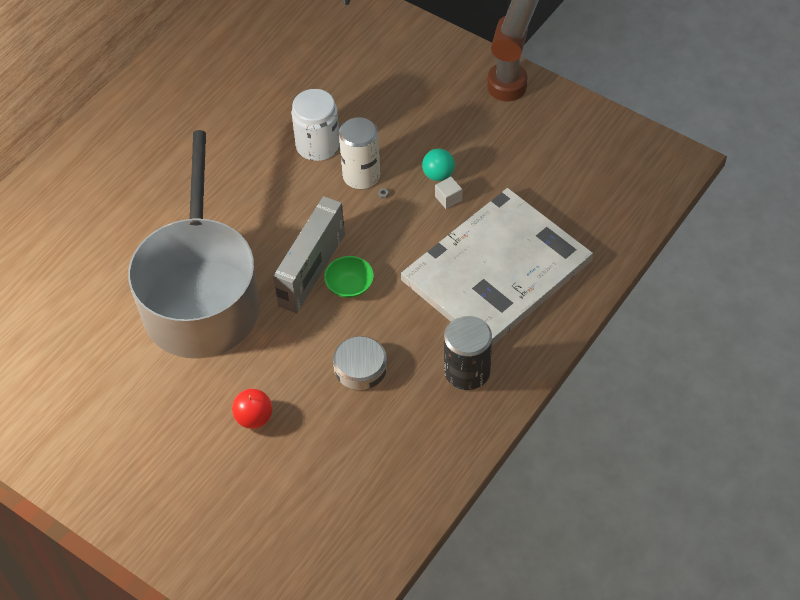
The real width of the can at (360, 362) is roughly 0.08 meters.
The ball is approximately 0.06 meters in width.
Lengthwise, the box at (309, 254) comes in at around 0.20 meters.
